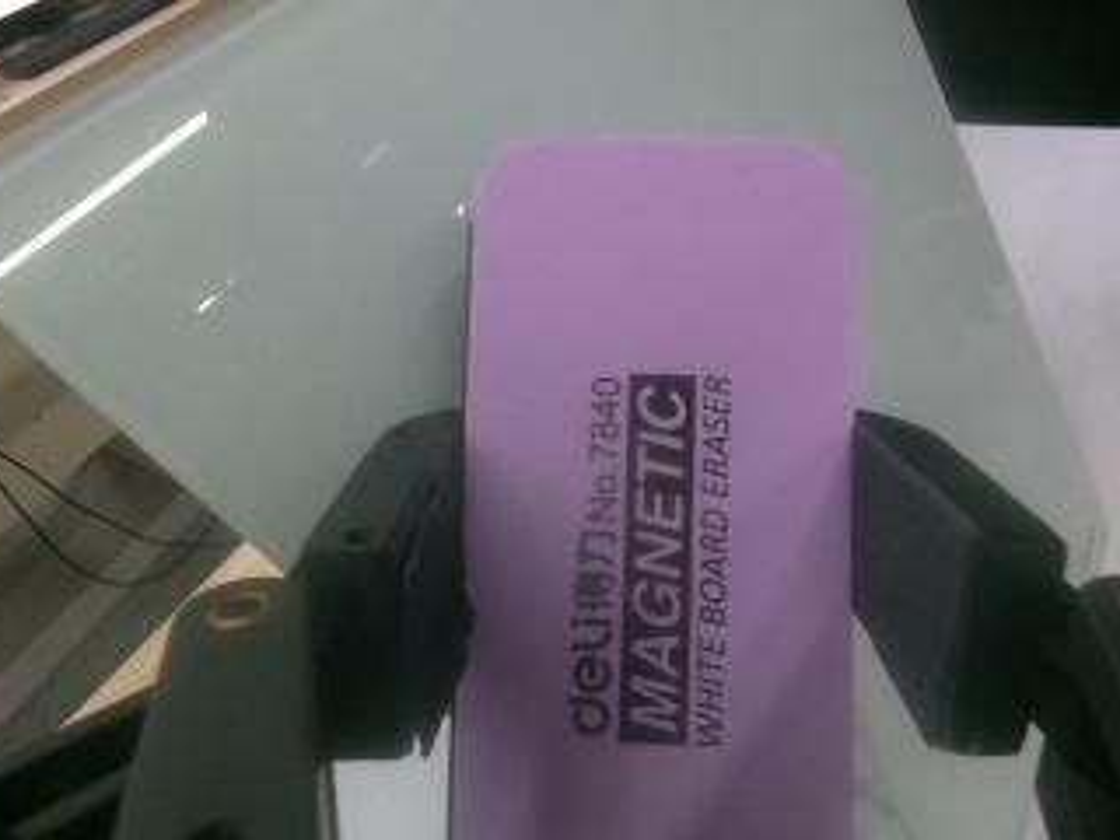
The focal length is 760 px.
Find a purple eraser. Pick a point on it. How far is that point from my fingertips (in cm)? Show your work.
Where the fingertips would meet: pixel (642, 470), depth ≈ 11.4 cm
Purple eraser: pixel (652, 712), depth ≈ 8.0 cm
Forward = object depth - fingertip depth = 8.0 - 11.4 = -3.4 cm
Right of the fingertips ≈ -0.2 cm
Down from the fingertips ≈ 2.3 cm
Total distance = √(forward² + right² + down²) = √((-3.4)² + (-0.2)² + 2.3²) = 4.1 cm
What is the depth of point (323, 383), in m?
0.109
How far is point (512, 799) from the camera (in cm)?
7.9
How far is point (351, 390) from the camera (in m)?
0.112
